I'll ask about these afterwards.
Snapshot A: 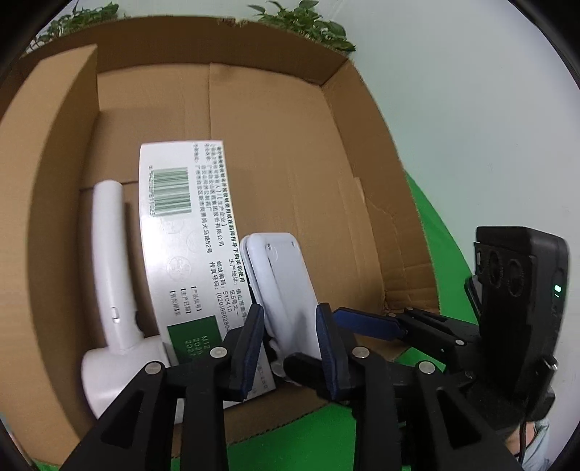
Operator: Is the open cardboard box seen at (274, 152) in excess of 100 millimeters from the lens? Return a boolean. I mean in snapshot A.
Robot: true
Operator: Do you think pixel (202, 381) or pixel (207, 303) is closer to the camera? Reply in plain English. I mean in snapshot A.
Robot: Pixel (202, 381), I think.
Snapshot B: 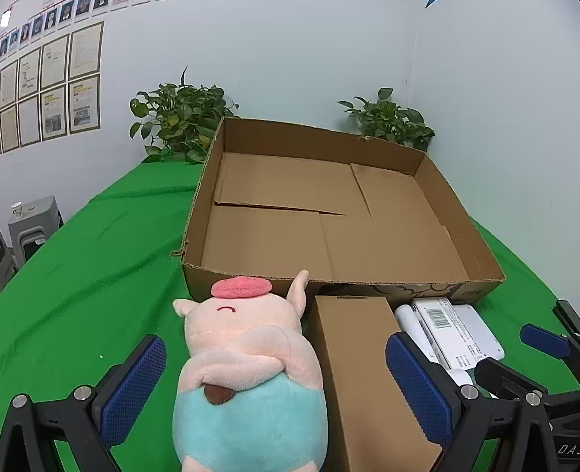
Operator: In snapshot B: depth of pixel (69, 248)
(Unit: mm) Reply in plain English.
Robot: About 417 millimeters from the camera.
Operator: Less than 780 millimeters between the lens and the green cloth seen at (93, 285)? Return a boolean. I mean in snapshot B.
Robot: true
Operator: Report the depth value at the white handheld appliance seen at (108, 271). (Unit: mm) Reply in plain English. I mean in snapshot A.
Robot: The white handheld appliance seen at (108, 271) sits about 97 millimeters away.
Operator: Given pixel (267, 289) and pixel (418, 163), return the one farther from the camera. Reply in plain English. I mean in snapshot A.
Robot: It would be pixel (418, 163).
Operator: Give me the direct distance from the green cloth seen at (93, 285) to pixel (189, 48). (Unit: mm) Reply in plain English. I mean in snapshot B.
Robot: About 1441 millimeters, straight-line.
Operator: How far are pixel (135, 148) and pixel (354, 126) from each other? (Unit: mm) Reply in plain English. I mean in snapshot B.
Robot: Close to 1349 millimeters.
